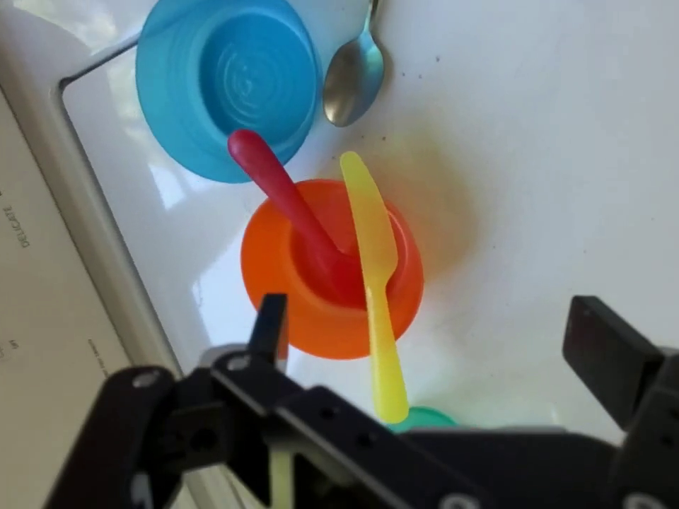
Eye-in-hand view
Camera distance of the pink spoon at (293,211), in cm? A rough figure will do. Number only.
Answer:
30
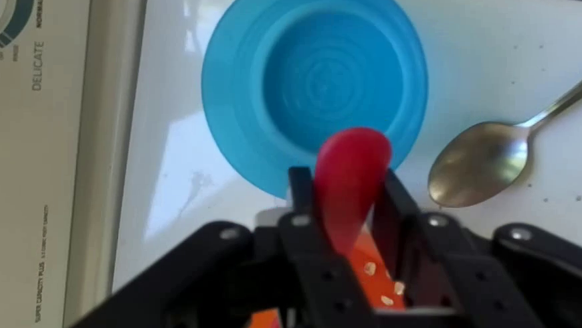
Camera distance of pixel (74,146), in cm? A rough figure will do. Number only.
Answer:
34
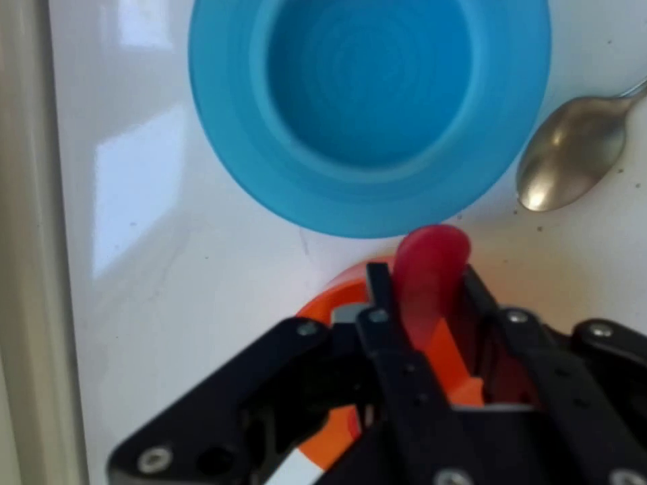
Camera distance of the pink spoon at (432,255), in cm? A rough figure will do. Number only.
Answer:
15
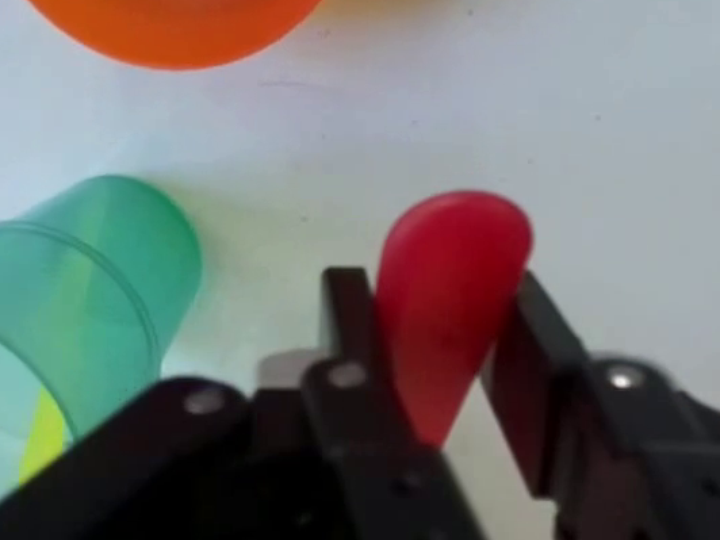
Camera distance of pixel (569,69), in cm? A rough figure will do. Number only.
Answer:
32
